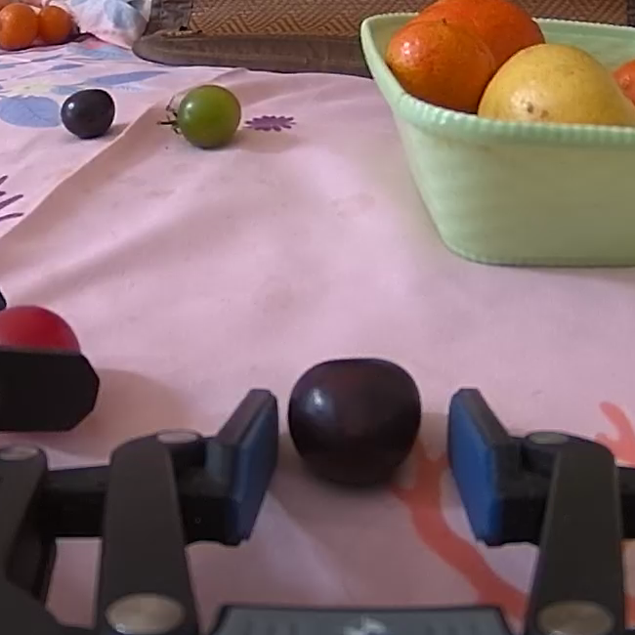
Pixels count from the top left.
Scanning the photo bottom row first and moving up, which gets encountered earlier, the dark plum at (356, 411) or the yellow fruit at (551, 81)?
the dark plum

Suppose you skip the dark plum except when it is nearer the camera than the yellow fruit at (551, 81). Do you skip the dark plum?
no

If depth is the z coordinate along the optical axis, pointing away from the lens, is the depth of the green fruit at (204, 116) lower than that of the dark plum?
no

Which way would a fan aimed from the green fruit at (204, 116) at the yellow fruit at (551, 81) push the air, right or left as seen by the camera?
right

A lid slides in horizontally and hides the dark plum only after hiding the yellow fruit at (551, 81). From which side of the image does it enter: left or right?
right

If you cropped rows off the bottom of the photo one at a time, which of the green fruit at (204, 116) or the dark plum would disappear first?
the dark plum

